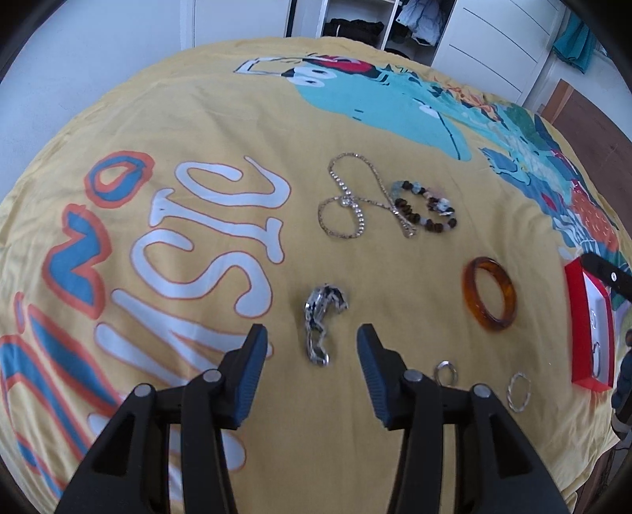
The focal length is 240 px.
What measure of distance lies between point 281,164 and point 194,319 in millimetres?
161

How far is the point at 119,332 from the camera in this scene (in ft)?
0.367

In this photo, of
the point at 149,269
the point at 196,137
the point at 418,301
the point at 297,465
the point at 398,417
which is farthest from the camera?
the point at 196,137

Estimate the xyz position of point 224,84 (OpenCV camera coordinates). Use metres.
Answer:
(-0.150, -0.308, 0.305)

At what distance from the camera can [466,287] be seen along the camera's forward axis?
0.186m

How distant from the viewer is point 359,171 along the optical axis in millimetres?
233

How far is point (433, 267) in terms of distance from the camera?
0.629 ft

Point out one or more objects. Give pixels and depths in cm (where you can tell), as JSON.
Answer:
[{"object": "yellow bedspread", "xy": [277, 99], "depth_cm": 28.9}, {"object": "crumpled silver chain bracelet", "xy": [316, 308]}]

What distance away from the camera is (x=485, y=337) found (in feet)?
0.548

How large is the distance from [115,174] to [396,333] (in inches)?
11.98

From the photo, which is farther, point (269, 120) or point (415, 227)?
point (269, 120)

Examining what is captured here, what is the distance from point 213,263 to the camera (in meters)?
0.156

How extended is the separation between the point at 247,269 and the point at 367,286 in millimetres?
86

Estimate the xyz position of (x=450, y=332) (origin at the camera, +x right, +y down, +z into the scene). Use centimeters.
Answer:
(10.9, 5.2, 16.5)

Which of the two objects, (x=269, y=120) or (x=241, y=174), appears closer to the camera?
(x=241, y=174)

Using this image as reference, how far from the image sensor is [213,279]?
0.150m

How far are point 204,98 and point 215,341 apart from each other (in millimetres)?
336

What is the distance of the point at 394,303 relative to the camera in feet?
0.560
